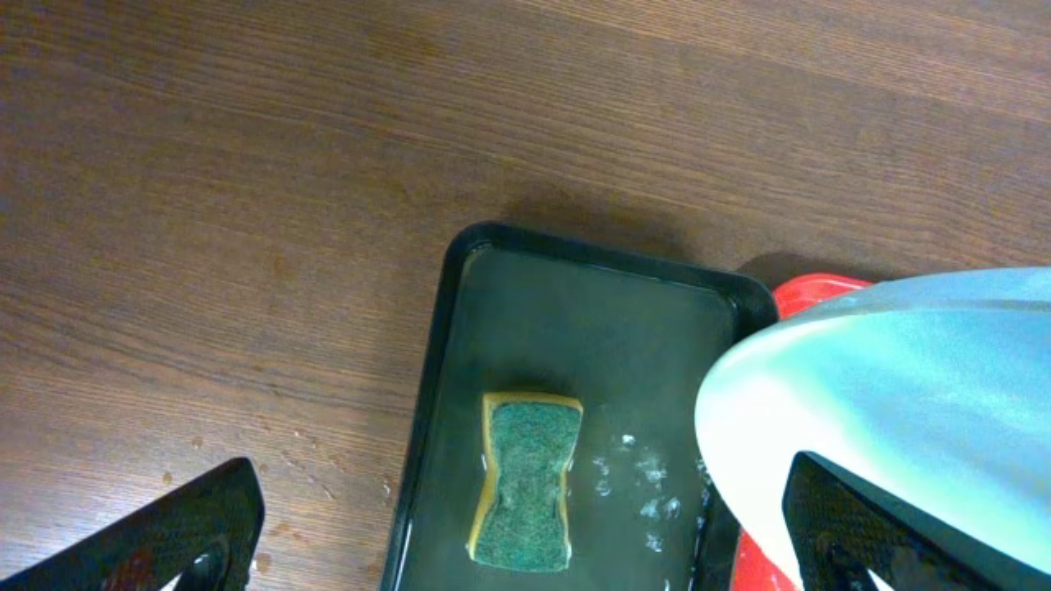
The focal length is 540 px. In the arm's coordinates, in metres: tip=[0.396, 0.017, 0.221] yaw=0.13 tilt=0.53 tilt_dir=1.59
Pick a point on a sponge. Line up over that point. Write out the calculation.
Sponge: at (531, 421)
Where the gripper would land: (501, 380)
Gap right in the image ≈ 0.017 m
Gap up in the image ≈ -0.020 m
Image right, in the arm's axes = (cos(yaw), sin(yaw)) = (cos(0.13), sin(0.13)) = (0.992, 0.130)
Image up, in the arm's axes = (-sin(yaw), cos(yaw)) = (-0.130, 0.992)
Move = gap right · image right + gap up · image up = 0.017 · (0.992, 0.130) + (-0.020) · (-0.130, 0.992) = (0.019, -0.018) m
New position = tip + move = (0.396, 0.017) + (0.019, -0.018) = (0.415, -0.001) m
Distance to move = √(0.019² + (-0.018)²) = 0.026 m
Lined up before moving (within 0.02 m)? 0.026 ≥ 0.02, so no
